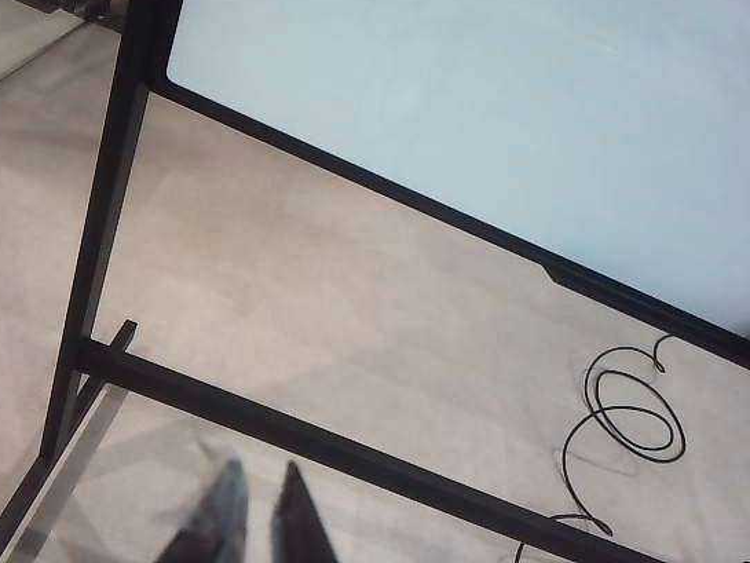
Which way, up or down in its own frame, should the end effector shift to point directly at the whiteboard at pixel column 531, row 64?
Move the gripper down.
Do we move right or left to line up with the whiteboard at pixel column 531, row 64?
I'd say right.
